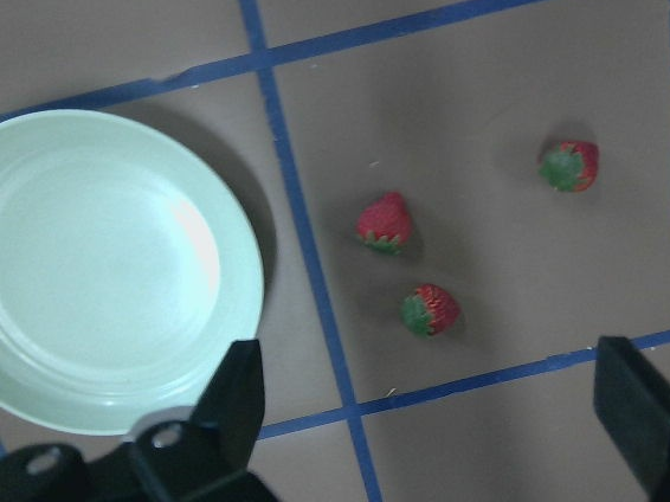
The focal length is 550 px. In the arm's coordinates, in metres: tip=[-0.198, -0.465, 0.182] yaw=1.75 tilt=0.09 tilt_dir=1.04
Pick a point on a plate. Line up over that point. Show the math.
Plate: at (133, 274)
Going straight down, the gripper lands at: (394, 206)
Error right in the picture ≈ -0.160 m
Error up in the picture ≈ -0.039 m
Picture right, in the arm's axes = (cos(yaw), sin(yaw)) = (cos(1.75), sin(1.75)) = (-0.178, 0.984)
Picture up, in the arm's axes = (-sin(yaw), cos(yaw)) = (-0.984, -0.178)
Move = error right × picture right + error up × picture up = -0.160 × (-0.178, 0.984) + (-0.039) × (-0.984, -0.178) = (0.067, -0.150) m
Target = tip + move = (-0.198, -0.465) + (0.067, -0.150) = (-0.131, -0.615) m
Length of the move = √(0.067² + (-0.150)²) = 0.164 m
Lined up before moving (within 0.02 m)? 0.164 ≥ 0.02, so no
